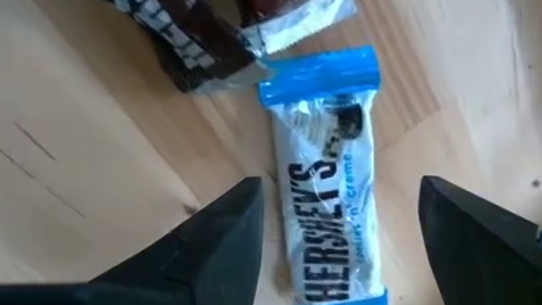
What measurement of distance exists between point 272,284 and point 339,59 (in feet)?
0.27

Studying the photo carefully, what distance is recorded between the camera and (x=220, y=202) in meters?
0.09

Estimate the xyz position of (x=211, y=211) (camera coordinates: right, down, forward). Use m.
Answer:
(-0.011, 0.011, 0.085)

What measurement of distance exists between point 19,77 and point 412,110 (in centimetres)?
11.0

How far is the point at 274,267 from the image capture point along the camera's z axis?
14.7cm

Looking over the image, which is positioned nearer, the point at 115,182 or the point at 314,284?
the point at 115,182

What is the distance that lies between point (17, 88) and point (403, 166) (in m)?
0.11

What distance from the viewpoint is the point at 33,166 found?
0.11 meters

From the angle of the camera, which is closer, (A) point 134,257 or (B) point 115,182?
(A) point 134,257

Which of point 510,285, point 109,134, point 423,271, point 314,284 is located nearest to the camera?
point 510,285

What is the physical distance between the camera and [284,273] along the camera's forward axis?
0.490 feet

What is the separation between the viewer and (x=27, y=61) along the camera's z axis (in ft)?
0.32

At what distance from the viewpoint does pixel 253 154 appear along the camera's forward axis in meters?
0.13

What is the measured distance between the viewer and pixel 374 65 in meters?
0.11

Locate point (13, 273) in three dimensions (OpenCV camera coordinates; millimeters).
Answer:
(-66, 31, 118)

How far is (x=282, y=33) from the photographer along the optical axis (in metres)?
0.10

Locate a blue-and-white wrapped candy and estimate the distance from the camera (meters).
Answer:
(324, 200), 0.123 meters
